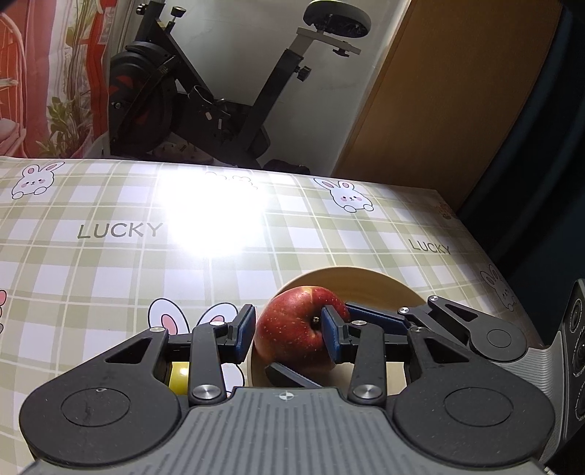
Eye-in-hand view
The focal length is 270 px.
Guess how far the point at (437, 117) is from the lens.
Around 17.9 inches
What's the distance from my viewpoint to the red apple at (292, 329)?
Around 5.9 inches
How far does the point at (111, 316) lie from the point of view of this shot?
Around 7.1 inches
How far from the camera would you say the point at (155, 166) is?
Around 12.9 inches
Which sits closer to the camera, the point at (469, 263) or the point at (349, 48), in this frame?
The point at (469, 263)
